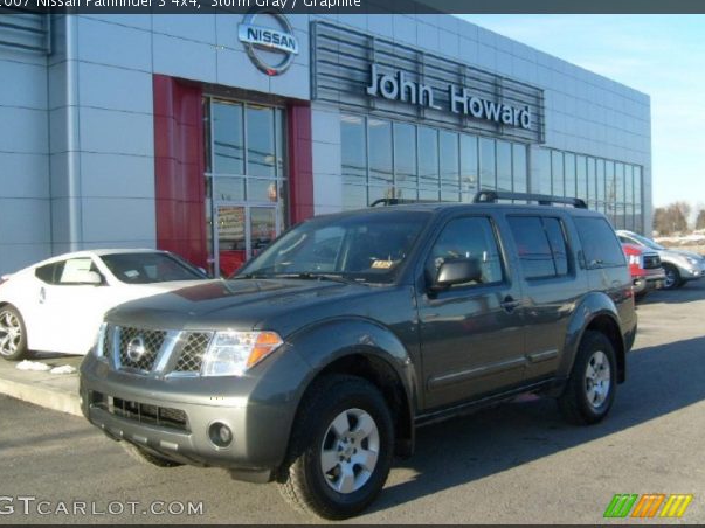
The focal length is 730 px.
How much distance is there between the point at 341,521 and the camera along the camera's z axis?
4155 millimetres

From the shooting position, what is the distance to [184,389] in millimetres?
3896

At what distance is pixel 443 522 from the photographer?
4195 mm

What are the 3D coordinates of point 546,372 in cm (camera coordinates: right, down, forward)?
(154, 86, 580)

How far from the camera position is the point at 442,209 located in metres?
5.26

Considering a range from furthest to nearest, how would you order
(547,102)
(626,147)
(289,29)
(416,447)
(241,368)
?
1. (626,147)
2. (547,102)
3. (289,29)
4. (416,447)
5. (241,368)

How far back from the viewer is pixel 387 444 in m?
4.36

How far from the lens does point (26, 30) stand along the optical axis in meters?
13.4

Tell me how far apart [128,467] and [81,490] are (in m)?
0.47

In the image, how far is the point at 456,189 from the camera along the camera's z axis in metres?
24.4

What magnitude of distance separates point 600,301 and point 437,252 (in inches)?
83.4

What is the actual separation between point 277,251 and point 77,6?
1004 centimetres

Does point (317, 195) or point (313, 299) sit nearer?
point (313, 299)

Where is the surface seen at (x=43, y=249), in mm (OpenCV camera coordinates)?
(-5885, -279, 13957)

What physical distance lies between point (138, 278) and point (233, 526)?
525 centimetres

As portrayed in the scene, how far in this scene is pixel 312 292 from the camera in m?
4.43

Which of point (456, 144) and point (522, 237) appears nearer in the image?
point (522, 237)

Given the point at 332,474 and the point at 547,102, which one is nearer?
the point at 332,474

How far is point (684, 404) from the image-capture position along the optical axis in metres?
7.06

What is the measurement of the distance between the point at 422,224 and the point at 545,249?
4.76ft

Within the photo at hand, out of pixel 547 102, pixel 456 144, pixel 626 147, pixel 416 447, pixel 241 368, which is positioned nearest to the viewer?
pixel 241 368

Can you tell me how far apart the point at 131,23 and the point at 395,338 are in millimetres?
11974

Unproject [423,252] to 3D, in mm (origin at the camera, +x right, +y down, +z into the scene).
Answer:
(477, -74, 4900)
